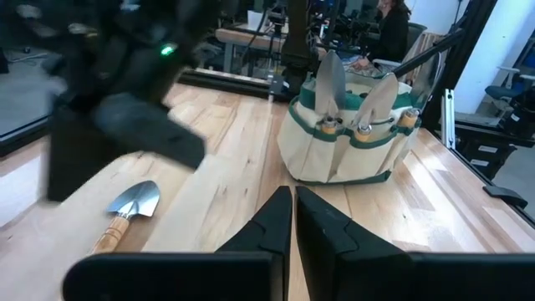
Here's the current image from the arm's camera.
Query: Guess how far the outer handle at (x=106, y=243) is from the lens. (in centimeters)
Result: About 26.2 cm
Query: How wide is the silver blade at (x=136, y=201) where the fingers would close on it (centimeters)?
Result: About 4.9 cm
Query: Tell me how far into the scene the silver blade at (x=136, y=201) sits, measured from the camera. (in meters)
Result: About 0.322 m
